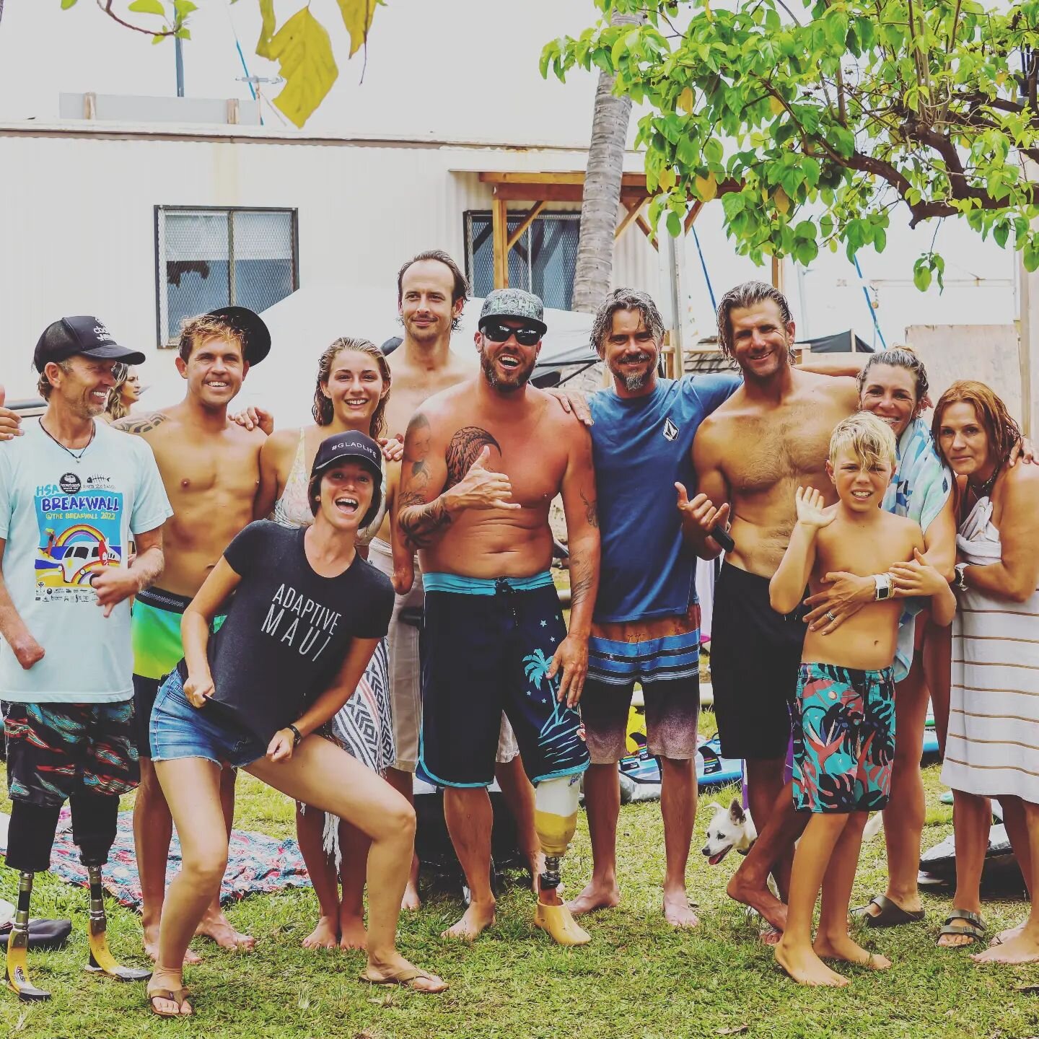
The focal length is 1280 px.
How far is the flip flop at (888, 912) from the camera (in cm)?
468.8
